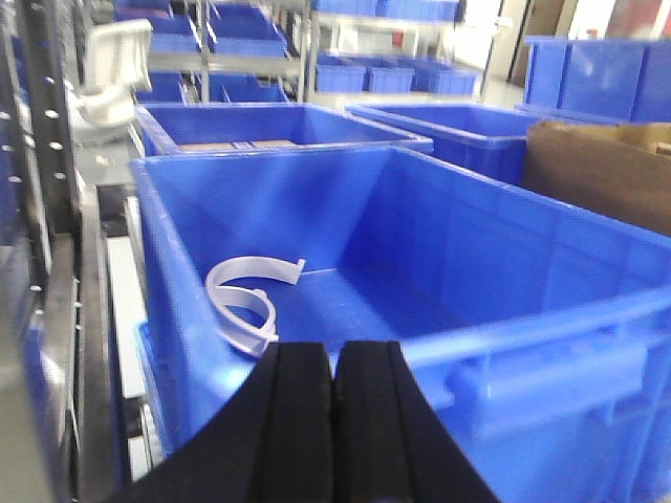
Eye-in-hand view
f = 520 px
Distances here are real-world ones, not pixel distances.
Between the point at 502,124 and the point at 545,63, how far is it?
0.353 m
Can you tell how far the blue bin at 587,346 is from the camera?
0.258 m
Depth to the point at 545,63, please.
1.305 m
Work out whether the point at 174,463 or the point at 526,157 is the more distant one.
the point at 526,157
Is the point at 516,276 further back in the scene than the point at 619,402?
yes
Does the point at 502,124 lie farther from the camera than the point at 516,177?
yes
